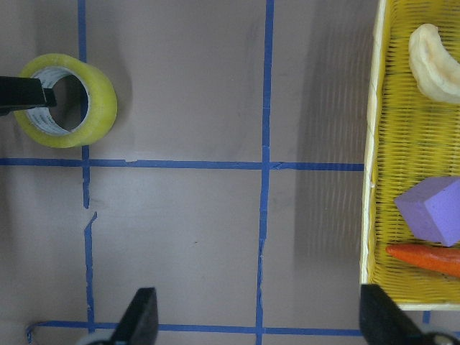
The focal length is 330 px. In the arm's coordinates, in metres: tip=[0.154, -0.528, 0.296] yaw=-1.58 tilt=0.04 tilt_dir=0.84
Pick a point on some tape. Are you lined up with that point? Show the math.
Tape: at (50, 67)
Spot straight below the gripper: (247, 200)
Gap right in the picture: about -0.235 m
Gap up in the picture: about 0.170 m
Picture right, in the arm's axes = (cos(yaw), sin(yaw)) = (cos(-1.58), sin(-1.58)) = (-0.009, -1.000)
Picture up, in the arm's axes = (-sin(yaw), cos(yaw)) = (1.000, -0.009)
Move = gap right * picture right + gap up * picture up = -0.235 * (-0.009, -1.000) + 0.170 * (1.000, -0.009) = (0.172, 0.233) m
Target = tip + move = (0.154, -0.528) + (0.172, 0.233) = (0.326, -0.295) m
Distance to move = sqrt(0.172^2 + 0.233^2) = 0.290 m
Lined up (within 0.02 m)? 0.290 >= 0.02, so no
